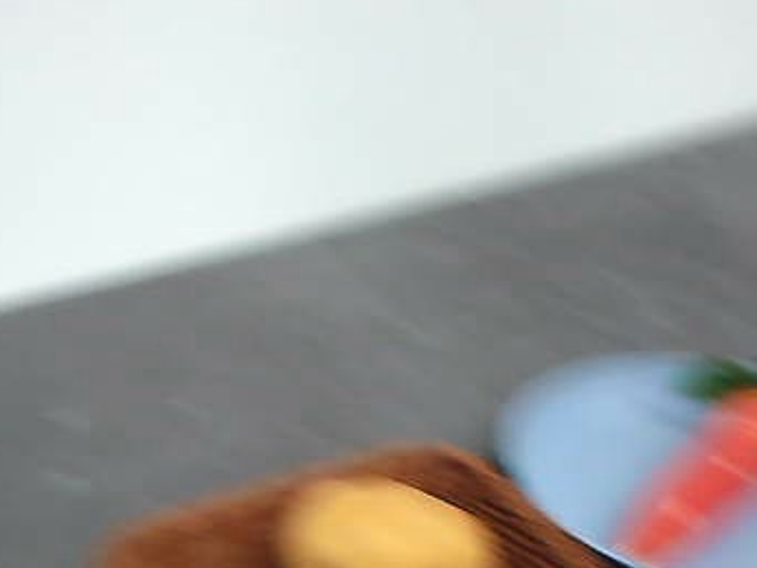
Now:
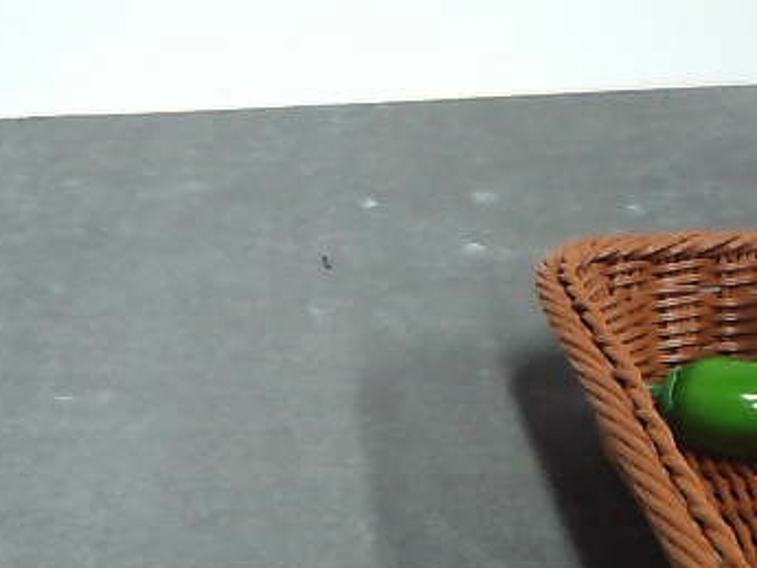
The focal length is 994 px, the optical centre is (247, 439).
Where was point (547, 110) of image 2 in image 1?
[113, 303]
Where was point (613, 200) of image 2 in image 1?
[171, 403]
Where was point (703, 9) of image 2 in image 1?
[218, 194]
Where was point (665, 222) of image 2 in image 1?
[212, 421]
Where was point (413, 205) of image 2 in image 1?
[7, 442]
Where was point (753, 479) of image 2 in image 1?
out of view
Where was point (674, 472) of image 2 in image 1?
out of view
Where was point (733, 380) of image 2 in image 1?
out of view
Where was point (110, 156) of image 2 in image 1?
out of view
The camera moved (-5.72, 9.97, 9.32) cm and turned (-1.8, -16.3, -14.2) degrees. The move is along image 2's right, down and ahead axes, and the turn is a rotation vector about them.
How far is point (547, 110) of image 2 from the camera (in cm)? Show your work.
Same point in image 1: (113, 303)
Lens distortion: small
With the camera's turn undone = (113, 303) rotated by (1.8, 16.3, 14.2) degrees = (437, 276)
Parallax in y = 276 − 110 = 166 px
Pixels from centre = 276 − 439 = -163 px
Depth = (focal length × move down − pixels from centre × move ahead) / parallax = (994 × 9.97 − (-163) × 9.32) / 166 = (9910.18 − (-1519.16)) / 166 = 11429.34 / 166 = 68.9 cm
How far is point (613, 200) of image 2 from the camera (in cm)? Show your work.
Same point in image 1: (171, 403)
Lens distortion: small
With the camera's turn undone = (171, 403) rotated by (1.8, 16.3, 14.2) degrees = (470, 388)
Parallax in y = 388 − 200 = 188 px
Pixels from centre = 388 − 439 = -51 px
Depth = (focal length × move down − pixels from centre × move ahead) / parallax = (994 × 9.97 − (-51) × 9.32) / 188 = (9910.18 − (-475.32)) / 188 = 10385.5 / 188 = 55.2 cm
